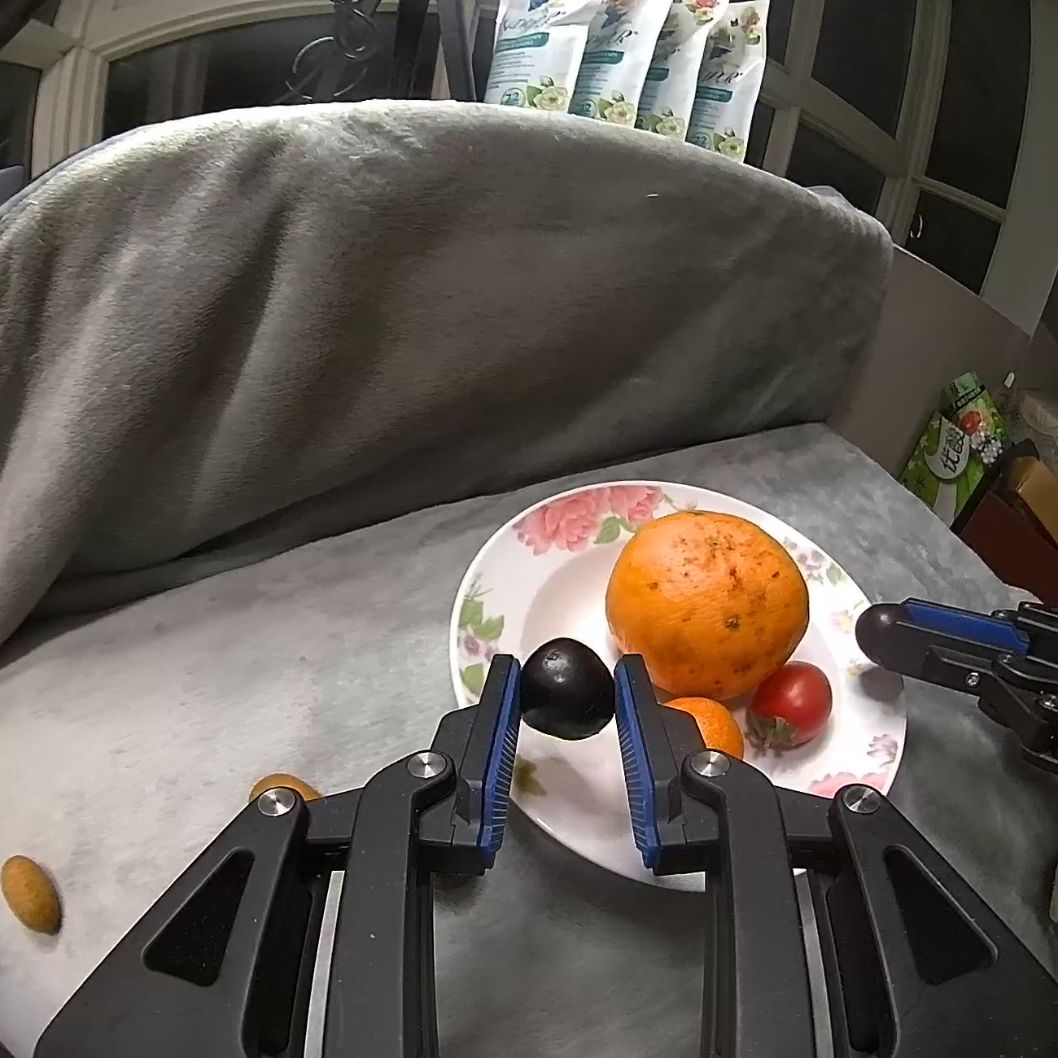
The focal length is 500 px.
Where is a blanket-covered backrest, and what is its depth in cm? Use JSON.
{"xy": [414, 325], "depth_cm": 17.9}
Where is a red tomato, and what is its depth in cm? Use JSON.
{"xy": [791, 692], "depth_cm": 15.8}
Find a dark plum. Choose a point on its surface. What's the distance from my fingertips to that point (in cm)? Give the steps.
Where the fingertips would meet: pixel (566, 670), depth: about 13.1 cm
Dark plum: pixel (566, 688), depth: about 11.3 cm
Ahead = object depth - fingertip depth = 11.3 - 13.1 = -1.8 cm
Right of the fingertips: about 0.0 cm
Down from the fingertips: about 0.0 cm
Total distance = sqrt(ahead^2 + right^2 + down^2) = sqrt((-1.8)^2 + 0.0^2 + 0.0^2) = 1.8 cm
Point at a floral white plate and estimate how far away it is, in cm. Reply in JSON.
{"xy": [544, 521], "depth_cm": 21.0}
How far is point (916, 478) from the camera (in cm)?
61.7
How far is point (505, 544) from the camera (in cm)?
19.5
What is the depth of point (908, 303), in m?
0.373
